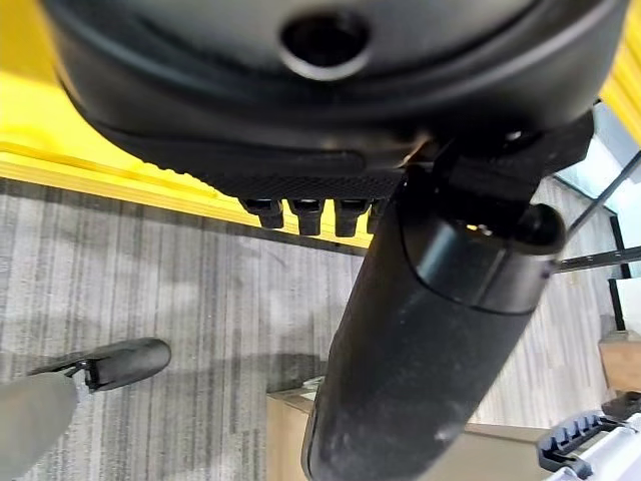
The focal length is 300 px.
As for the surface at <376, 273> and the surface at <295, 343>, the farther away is the surface at <295, 343>.
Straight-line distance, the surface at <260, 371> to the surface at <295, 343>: 89 millimetres.
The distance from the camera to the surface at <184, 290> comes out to 559 millimetres.
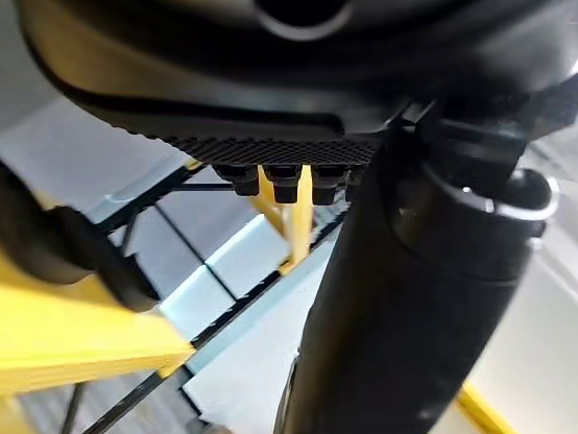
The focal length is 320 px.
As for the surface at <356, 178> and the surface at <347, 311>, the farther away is the surface at <356, 178>.
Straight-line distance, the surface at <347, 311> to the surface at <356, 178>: 70 millimetres.
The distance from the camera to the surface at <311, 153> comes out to 78 millimetres.
